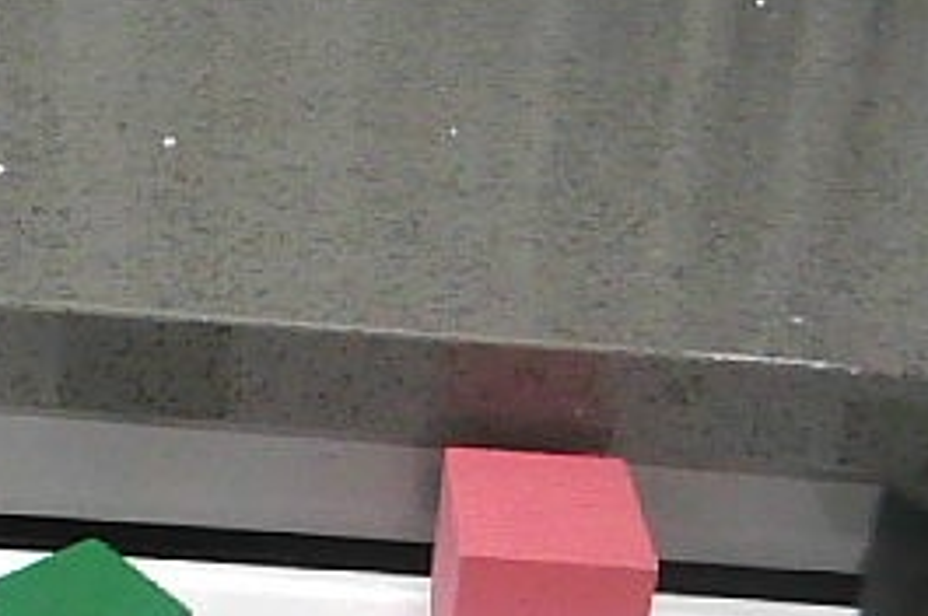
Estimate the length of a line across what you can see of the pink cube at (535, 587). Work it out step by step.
Real size ≈ 6.5 cm
Edges: (436, 580), (652, 597)
Apparent size = √((652 - 436)² + (597 - 580)²) = 217 px
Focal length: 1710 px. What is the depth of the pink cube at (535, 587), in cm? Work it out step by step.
Depth = focal length · real size / apparent size = 1710 · 6.5 / 217 = 51.2 cm
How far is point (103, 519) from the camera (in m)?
0.597
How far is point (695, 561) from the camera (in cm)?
59.8
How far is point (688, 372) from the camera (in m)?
0.564
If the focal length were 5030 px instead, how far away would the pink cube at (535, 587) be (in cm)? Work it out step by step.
Depth = focal length · real size / apparent size = 5030 · 6.5 / 217 = 150.7 cm
